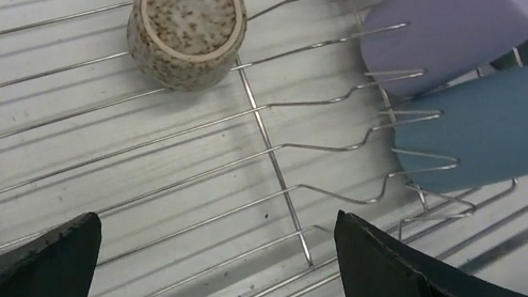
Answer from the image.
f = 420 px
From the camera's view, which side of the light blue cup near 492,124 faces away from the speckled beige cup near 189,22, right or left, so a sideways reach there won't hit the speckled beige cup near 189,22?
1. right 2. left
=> 1
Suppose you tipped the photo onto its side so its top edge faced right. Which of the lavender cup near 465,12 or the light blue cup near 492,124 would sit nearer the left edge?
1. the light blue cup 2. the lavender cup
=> 1
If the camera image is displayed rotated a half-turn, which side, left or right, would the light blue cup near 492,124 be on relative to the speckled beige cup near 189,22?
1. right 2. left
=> 2
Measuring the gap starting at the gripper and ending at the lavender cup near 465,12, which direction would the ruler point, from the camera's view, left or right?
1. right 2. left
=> 1
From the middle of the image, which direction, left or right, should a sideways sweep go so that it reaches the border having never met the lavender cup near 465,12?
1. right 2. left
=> 2
